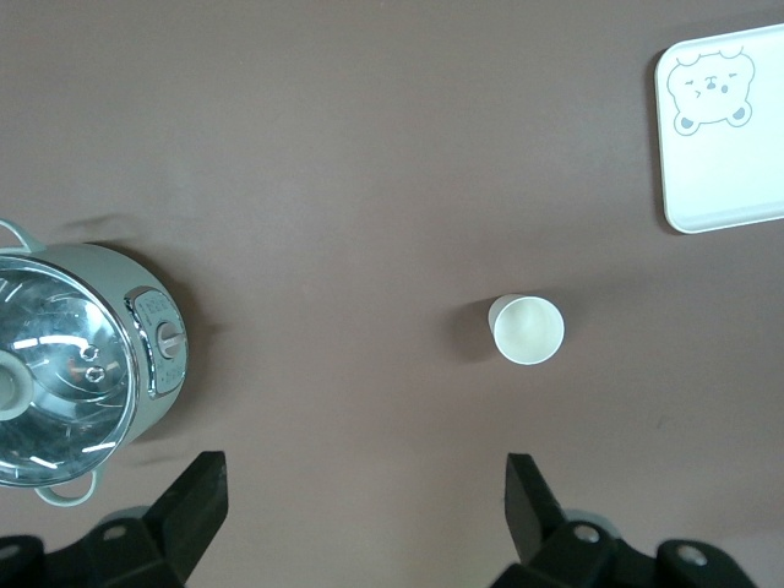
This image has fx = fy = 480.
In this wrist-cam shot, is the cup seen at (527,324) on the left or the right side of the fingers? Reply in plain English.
To grasp the cup seen at (527,324), the jaws have to slide right.
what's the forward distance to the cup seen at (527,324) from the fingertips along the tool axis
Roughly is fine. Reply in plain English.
The approach-axis offset between the TCP and the cup seen at (527,324) is 39cm.
